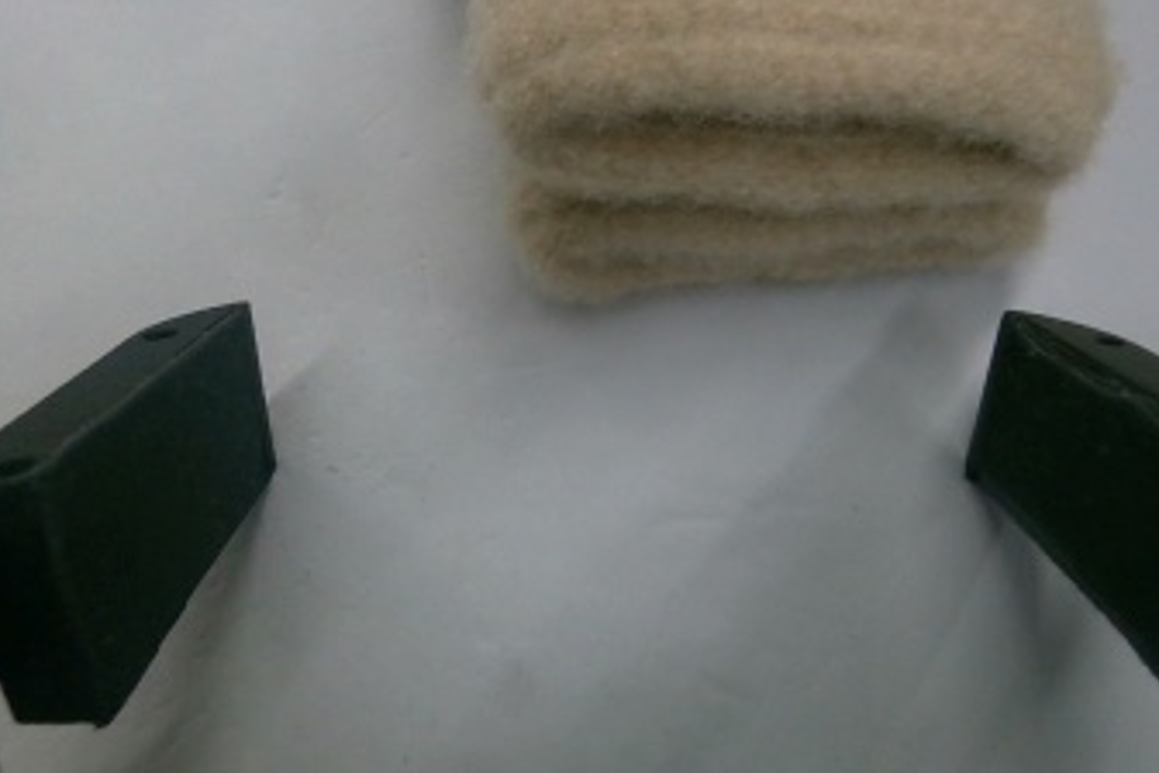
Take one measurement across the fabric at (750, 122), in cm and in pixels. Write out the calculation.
Physical size ≈ 6.2 cm
Edges: (501, 122), (1102, 122)
Size in pixels = 1102 - 501 = 601 px
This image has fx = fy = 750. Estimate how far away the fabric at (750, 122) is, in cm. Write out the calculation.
Depth = focal length * physical size / size in pixels = 750 * 6.2 / 601 = 7.7 cm
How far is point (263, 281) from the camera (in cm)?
10.8
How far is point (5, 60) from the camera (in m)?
0.124
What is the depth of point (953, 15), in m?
0.074
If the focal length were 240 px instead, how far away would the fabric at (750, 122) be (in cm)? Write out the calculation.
Depth = focal length * physical size / size in pixels = 240 * 6.2 / 601 = 2.5 cm
